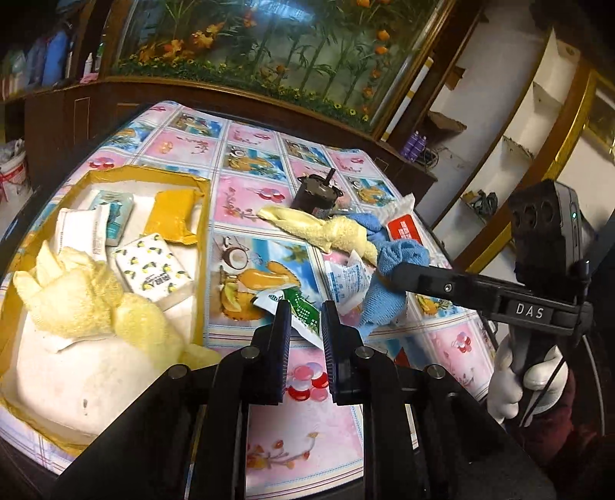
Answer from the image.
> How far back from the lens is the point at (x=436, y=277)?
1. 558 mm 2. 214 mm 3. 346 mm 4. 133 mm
4.
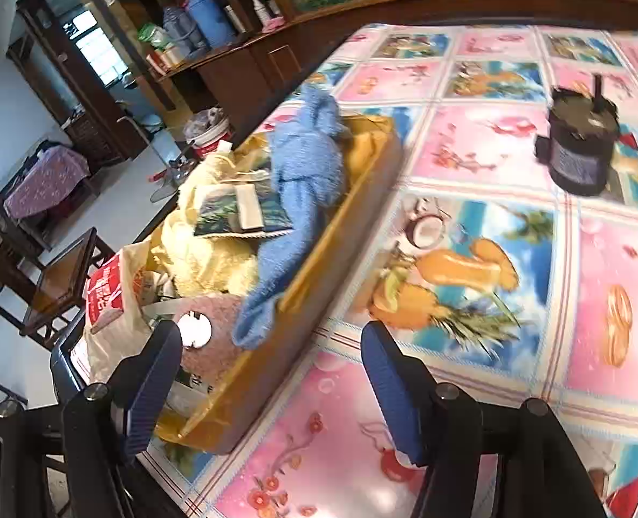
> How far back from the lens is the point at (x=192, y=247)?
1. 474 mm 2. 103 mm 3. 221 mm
3.
